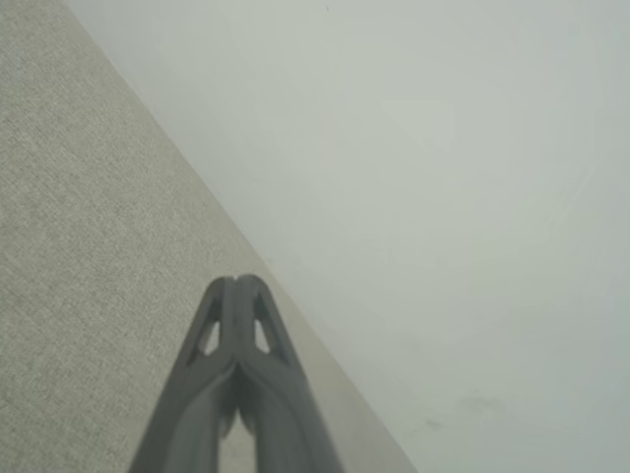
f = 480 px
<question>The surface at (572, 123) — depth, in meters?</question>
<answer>around 0.626 m</answer>
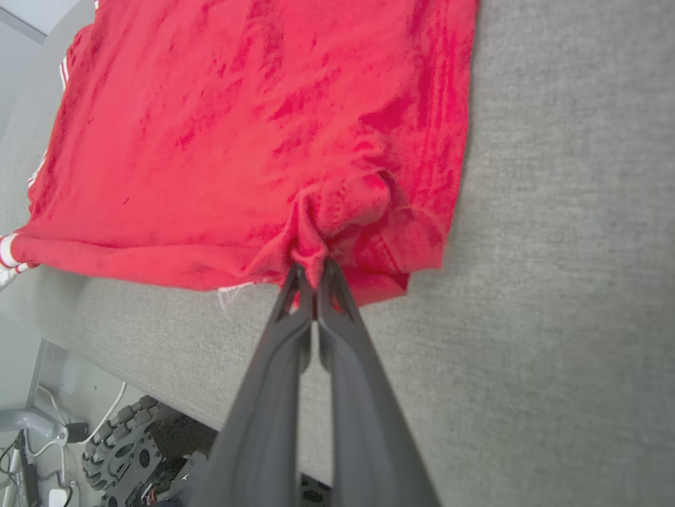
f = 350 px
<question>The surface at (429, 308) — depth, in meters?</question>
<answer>around 0.148 m</answer>
